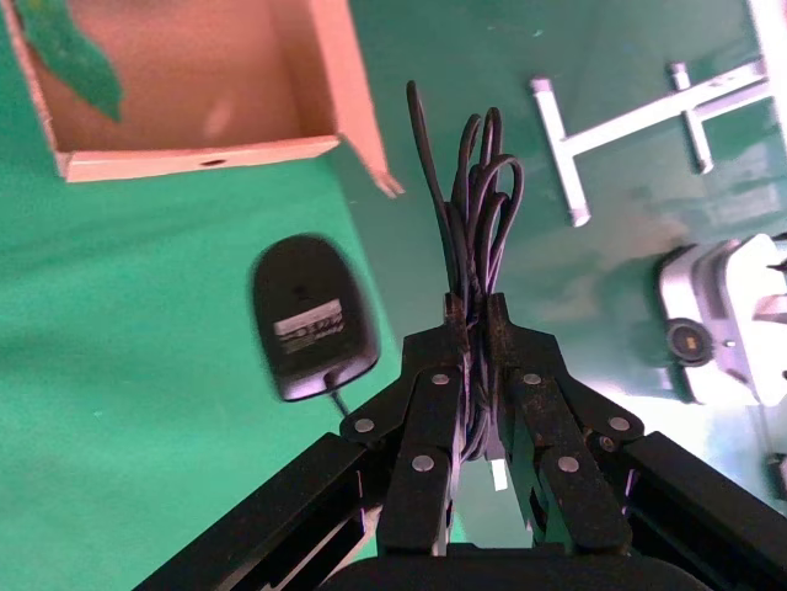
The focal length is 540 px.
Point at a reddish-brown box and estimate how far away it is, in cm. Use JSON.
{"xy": [198, 74], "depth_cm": 37.1}
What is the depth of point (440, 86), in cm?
49.5
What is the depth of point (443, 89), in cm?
49.6
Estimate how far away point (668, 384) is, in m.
0.656
